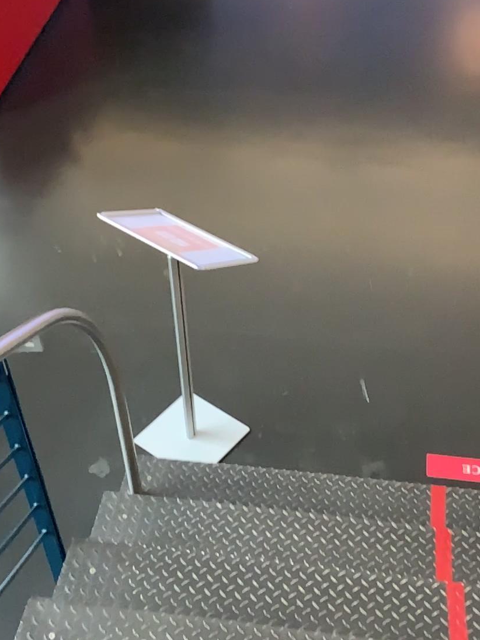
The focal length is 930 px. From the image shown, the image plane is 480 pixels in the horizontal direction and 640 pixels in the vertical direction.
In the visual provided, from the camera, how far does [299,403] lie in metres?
3.77

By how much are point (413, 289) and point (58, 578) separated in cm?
220

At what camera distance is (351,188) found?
15.6 ft

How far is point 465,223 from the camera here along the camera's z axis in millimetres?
4532

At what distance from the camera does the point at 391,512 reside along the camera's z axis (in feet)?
10.2

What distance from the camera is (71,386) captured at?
3.81m

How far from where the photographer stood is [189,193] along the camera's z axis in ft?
15.4

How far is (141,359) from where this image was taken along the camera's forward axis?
4.02 metres

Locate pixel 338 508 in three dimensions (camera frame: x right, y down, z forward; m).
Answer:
(0.33, 0.63, 3.13)

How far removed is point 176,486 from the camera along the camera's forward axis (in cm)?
326

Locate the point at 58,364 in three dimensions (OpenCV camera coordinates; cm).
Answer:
(-75, 18, 382)

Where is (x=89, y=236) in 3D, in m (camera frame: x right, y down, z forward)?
(-0.73, -0.40, 4.53)

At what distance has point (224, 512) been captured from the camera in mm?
3037
